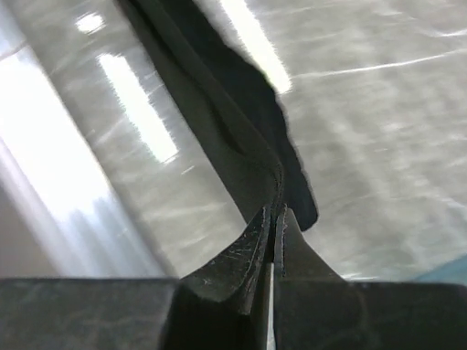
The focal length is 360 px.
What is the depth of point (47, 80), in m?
0.386
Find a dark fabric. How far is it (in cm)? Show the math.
Position in the image: (233, 104)
Edge pixels: (176, 104), (247, 62)
Size in the image = √((247 − 176)² + (104 − 62)²) = 82 px
True size ≈ 9.0 cm
Distance = focal length × true size ÷ size in the image = 360 × 9.0 ÷ 82 = 39.5 cm
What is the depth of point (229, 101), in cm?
37.9
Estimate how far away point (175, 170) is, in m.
0.394
